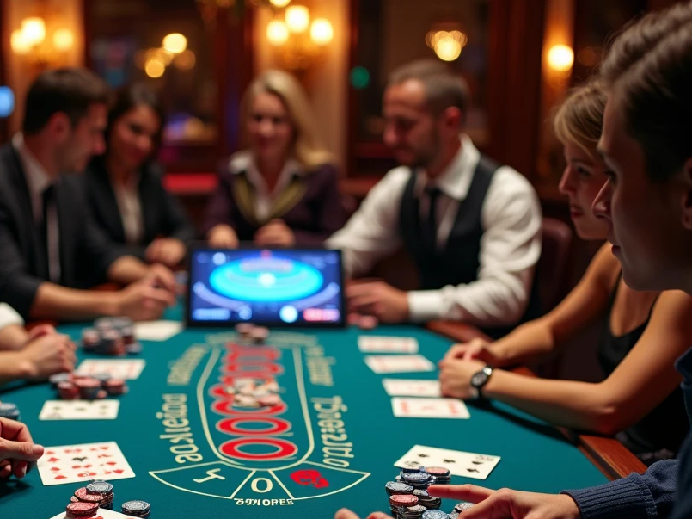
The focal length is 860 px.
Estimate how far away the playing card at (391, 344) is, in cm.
292.6
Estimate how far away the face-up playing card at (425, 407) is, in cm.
223.0
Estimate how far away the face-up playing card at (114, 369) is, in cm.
260.7
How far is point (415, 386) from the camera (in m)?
2.418
